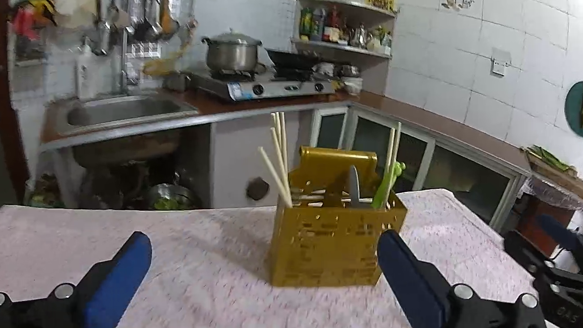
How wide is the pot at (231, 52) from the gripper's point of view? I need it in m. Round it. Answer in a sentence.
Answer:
The physical width of the pot at (231, 52) comes out to 0.23 meters.
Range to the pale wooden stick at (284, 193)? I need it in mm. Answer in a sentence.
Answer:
From where the picture was taken, the pale wooden stick at (284, 193) is about 286 millimeters away.
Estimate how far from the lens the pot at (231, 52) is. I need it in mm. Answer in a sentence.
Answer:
The z-distance from the camera to the pot at (231, 52) is 1155 millimeters.
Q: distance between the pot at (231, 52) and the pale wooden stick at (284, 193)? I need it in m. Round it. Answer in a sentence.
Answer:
The pale wooden stick at (284, 193) lies at a distance from the pot at (231, 52) of about 1.01 meters.
